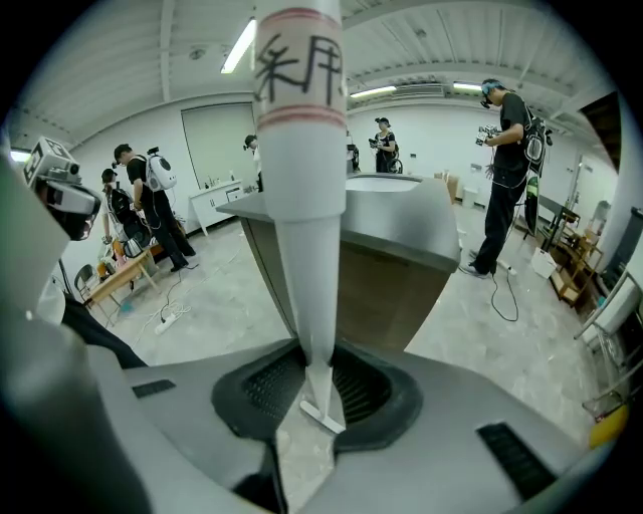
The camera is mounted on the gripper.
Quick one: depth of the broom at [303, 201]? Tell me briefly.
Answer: 0.046 m from the camera.
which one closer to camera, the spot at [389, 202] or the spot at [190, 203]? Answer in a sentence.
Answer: The nearer one is the spot at [389, 202].
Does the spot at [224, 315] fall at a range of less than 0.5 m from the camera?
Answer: No
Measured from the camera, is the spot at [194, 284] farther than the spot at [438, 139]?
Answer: No
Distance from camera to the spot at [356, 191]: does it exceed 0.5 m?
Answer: No
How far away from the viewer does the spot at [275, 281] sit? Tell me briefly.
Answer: Somewhere near 0.430 m.
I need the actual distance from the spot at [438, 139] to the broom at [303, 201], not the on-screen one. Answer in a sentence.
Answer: That's roughly 4.917 m.
